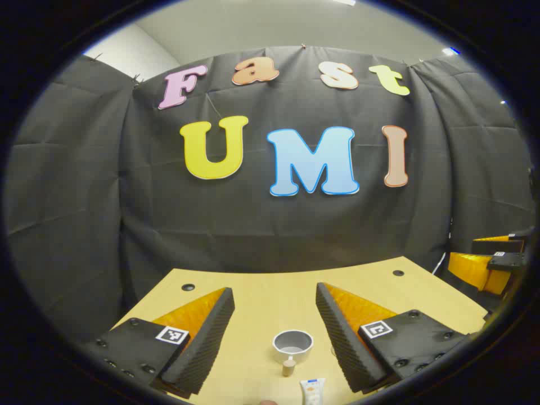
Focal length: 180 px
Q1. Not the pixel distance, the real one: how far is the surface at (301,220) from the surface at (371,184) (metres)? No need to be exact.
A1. approx. 0.29 metres

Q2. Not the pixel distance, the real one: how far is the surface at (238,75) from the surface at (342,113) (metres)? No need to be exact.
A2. approx. 0.45 metres

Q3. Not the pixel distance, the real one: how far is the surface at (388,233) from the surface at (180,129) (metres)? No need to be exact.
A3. approx. 0.94 metres

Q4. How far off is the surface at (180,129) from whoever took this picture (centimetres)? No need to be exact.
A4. approx. 59 centimetres

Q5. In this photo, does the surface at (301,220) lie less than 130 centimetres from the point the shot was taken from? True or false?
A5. true

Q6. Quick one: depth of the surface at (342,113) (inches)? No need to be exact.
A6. approx. 21 inches

